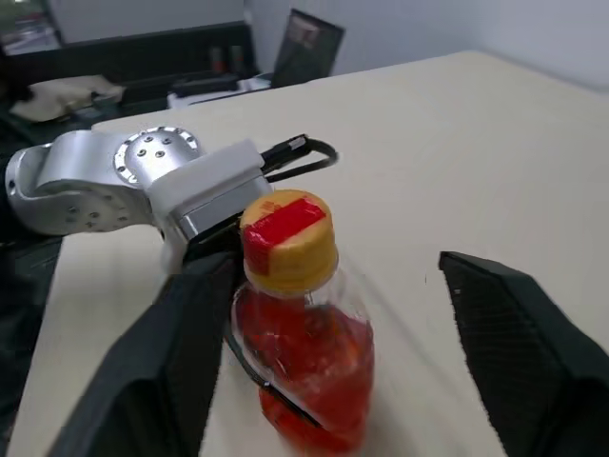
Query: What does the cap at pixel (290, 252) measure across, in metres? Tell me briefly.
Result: Something like 0.028 metres.
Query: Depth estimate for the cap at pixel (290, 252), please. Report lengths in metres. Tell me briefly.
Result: 0.112 metres, roughly.
